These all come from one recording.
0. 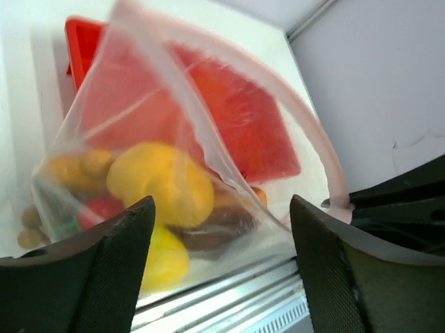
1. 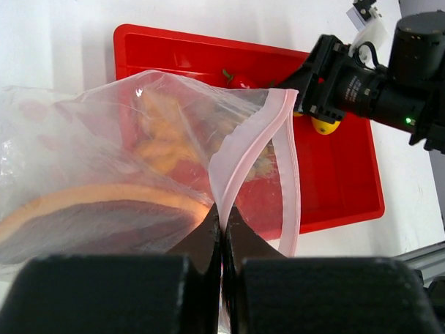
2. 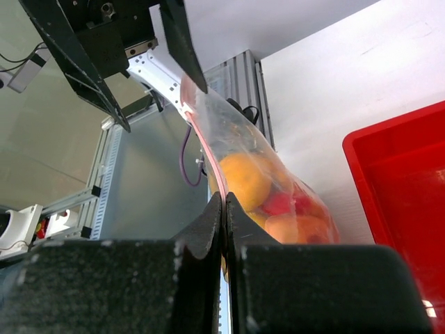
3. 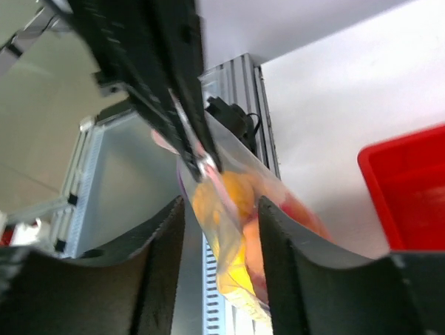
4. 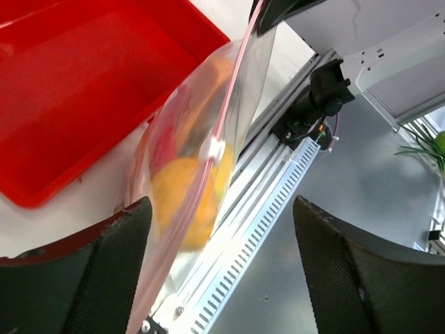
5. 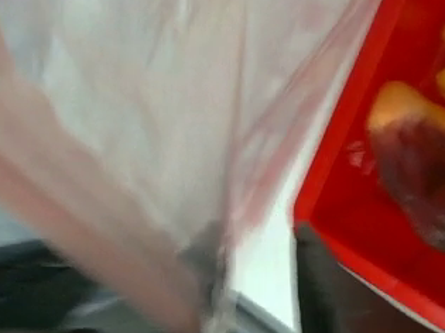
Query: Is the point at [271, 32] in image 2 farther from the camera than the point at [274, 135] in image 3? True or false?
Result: true
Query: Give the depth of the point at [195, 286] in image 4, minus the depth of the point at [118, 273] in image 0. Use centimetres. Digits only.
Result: 31.4
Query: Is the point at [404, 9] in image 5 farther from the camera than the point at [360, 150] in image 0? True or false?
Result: false
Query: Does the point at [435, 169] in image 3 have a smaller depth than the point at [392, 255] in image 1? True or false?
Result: true
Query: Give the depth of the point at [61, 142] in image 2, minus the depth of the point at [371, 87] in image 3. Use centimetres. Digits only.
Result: 102.2
